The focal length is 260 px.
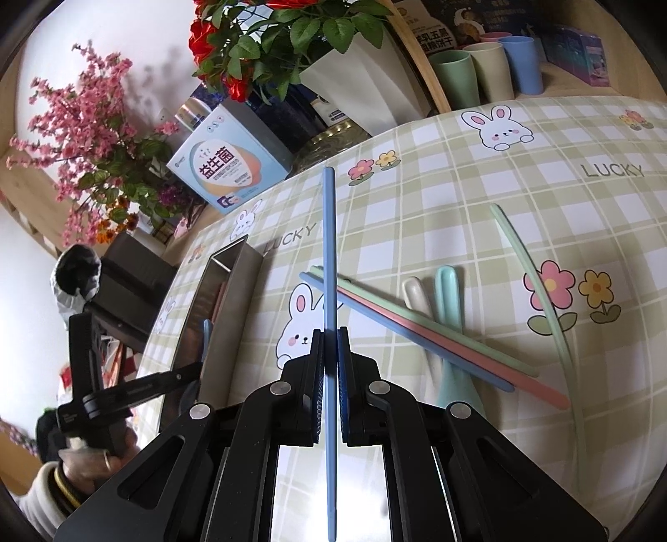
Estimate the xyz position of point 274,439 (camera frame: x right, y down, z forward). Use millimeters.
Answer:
(-16, 48, 64)

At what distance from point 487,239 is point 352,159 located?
0.257 metres

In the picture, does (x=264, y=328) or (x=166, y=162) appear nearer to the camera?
(x=264, y=328)

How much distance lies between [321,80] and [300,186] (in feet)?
0.603

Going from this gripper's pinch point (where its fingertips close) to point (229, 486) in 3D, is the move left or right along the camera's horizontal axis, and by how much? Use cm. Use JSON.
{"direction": "left", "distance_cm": 2.3}

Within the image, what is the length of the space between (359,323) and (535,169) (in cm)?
22.7

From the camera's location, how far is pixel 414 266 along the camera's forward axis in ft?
0.671

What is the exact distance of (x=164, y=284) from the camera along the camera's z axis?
0.750m

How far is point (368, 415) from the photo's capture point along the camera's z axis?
0.071m

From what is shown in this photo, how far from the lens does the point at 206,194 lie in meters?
0.629

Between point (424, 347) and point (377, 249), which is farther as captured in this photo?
point (377, 249)

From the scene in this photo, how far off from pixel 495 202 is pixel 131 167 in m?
1.105

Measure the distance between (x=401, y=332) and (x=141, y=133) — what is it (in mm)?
1083

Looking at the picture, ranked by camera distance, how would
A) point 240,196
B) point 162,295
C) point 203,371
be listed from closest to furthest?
point 203,371
point 240,196
point 162,295

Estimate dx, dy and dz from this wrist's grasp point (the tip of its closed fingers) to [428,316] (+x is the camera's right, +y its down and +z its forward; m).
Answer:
(0.065, -0.010, 0.033)

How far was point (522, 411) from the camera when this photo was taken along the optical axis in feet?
0.335

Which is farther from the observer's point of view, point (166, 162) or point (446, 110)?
point (166, 162)

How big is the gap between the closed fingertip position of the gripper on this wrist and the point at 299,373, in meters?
0.042

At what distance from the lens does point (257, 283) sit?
328 mm

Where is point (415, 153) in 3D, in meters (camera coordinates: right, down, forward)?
(0.109, -0.156, 0.286)

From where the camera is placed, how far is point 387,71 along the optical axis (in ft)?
0.880

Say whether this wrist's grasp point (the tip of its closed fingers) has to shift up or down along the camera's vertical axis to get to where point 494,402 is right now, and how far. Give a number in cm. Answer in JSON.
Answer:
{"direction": "down", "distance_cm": 3.8}

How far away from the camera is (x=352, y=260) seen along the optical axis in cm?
24.9

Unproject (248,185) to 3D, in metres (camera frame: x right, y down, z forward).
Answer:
(-0.199, -0.227, 0.589)

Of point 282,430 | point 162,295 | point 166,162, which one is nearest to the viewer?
point 282,430

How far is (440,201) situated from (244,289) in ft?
0.801

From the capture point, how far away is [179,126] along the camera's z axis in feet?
1.955
